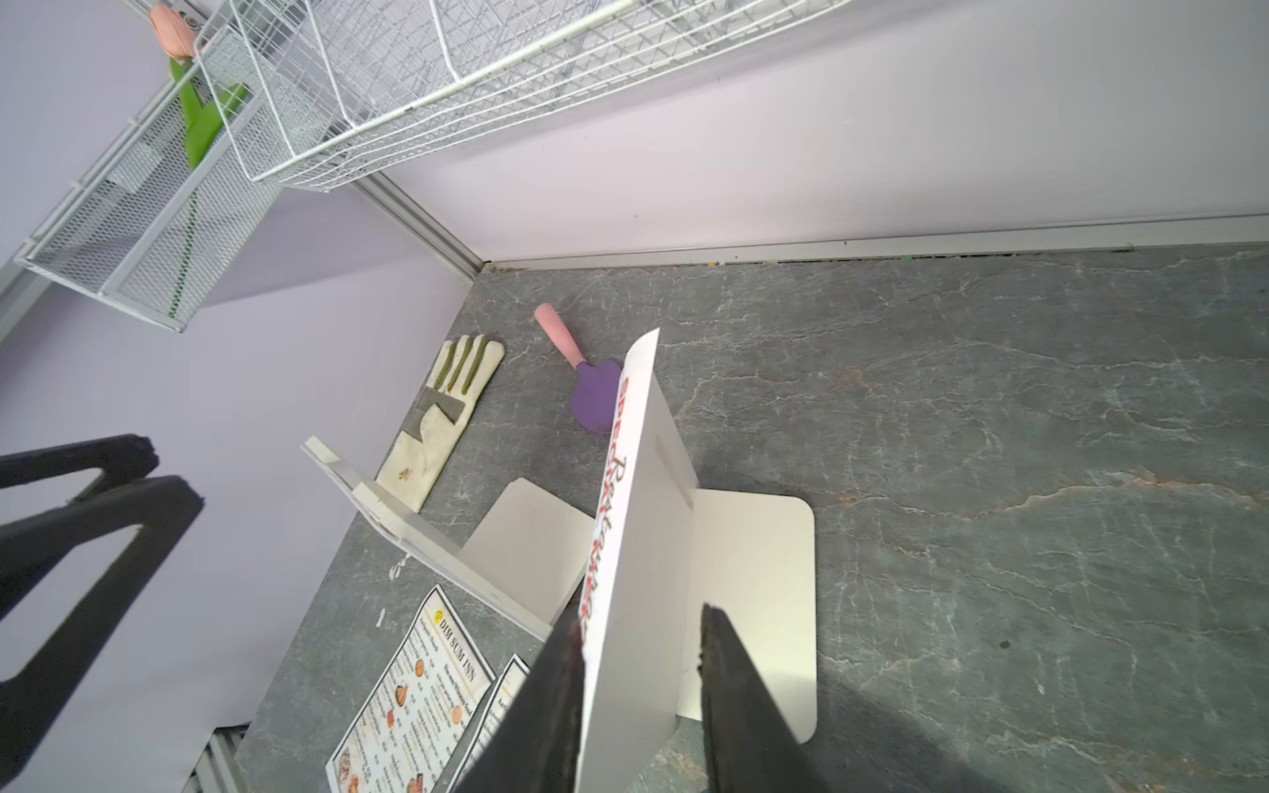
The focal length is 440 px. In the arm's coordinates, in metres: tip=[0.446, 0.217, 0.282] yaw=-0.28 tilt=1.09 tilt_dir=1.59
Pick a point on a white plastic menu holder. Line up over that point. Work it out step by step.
White plastic menu holder: pixel (517, 566)
Where the gripper would land: (841, 667)
Gap right in the picture ≈ -0.284 m
Gap up in the picture ≈ 0.080 m
Picture right, in the arm's axes = (cos(yaw), sin(yaw)) = (cos(-0.28), sin(-0.28)) = (0.961, -0.276)
Picture up, in the arm's axes = (-sin(yaw), cos(yaw)) = (0.276, 0.961)
Move = gap right × picture right + gap up × picture up = -0.284 × (0.961, -0.276) + 0.080 × (0.276, 0.961) = (-0.251, 0.155) m
Target = tip + move = (0.446, 0.217) + (-0.251, 0.155) = (0.195, 0.372) m
Length of the move = √((-0.251)² + 0.155²) = 0.295 m
Lined up before moving (within 0.02 m)? 0.295 ≥ 0.02, so no
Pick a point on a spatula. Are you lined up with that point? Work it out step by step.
Spatula: pixel (592, 400)
Where the gripper would land: (841, 667)
Gap right in the picture ≈ -0.207 m
Gap up in the picture ≈ 0.237 m
Picture right, in the arm's axes = (cos(yaw), sin(yaw)) = (cos(-0.28), sin(-0.28)) = (0.961, -0.276)
Picture up, in the arm's axes = (-sin(yaw), cos(yaw)) = (0.276, 0.961)
Move = gap right × picture right + gap up × picture up = -0.207 × (0.961, -0.276) + 0.237 × (0.276, 0.961) = (-0.134, 0.285) m
Target = tip + move = (0.446, 0.217) + (-0.134, 0.285) = (0.312, 0.502) m
Length of the move = √((-0.134)² + 0.285²) = 0.315 m
Lined up (within 0.02 m)? 0.315 ≥ 0.02, so no
